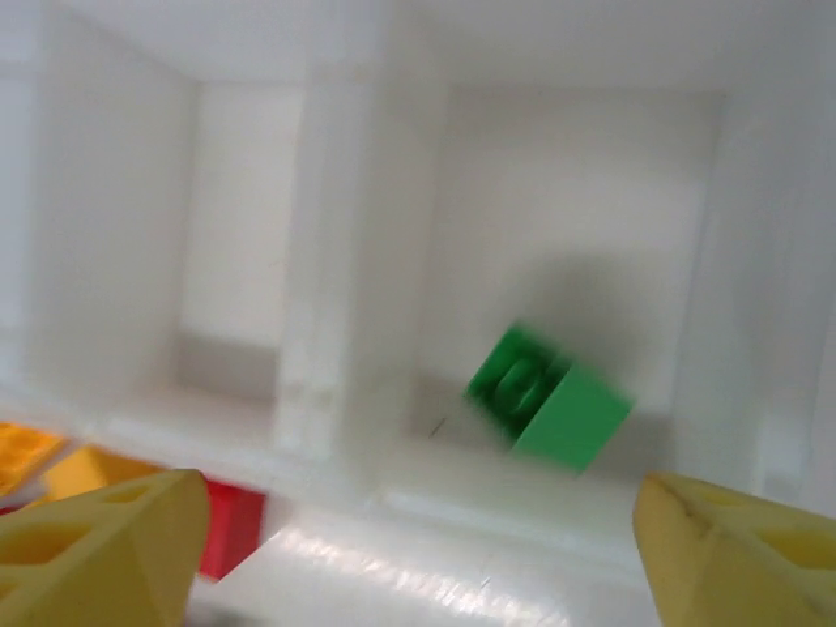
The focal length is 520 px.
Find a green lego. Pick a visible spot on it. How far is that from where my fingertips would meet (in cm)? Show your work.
Where the fingertips would meet: at (422, 497), depth ≈ 9.4 cm
Green lego: at (558, 414), depth ≈ 16.6 cm
Ahead = object depth - fingertip depth = 16.6 - 9.4 = 7.2 cm
Right of the fingertips ≈ 4.5 cm
Down from the fingertips ≈ -0.1 cm
Distance = √(ahead² + right² + down²) = √(7.2² + 4.5² + (-0.1)²) = 8.5 cm
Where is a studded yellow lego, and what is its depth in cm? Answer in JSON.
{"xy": [28, 450], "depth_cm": 26.6}
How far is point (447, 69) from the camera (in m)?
0.188
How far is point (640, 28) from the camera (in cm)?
14.4
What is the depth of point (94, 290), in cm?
19.3
